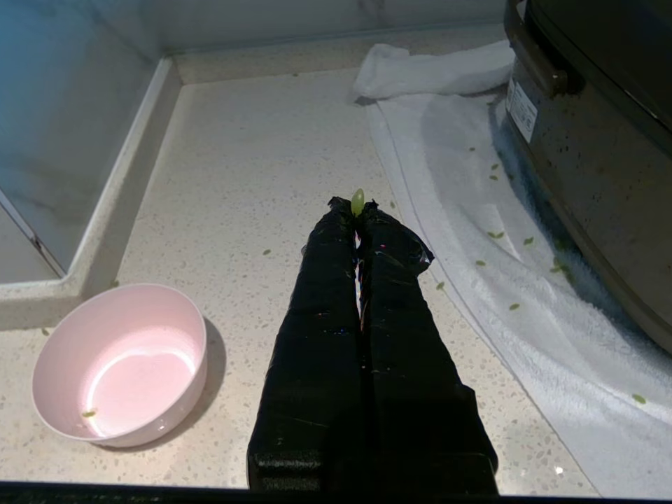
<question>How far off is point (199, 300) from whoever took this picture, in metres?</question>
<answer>0.377 metres</answer>
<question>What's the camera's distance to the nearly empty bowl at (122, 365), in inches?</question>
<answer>13.3 inches</answer>
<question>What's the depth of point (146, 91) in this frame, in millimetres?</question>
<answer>530 millimetres</answer>
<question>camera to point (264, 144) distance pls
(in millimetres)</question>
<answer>515 millimetres</answer>
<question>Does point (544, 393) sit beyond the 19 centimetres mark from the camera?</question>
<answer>yep</answer>
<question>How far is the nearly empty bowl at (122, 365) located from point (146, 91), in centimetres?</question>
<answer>34.6 centimetres</answer>
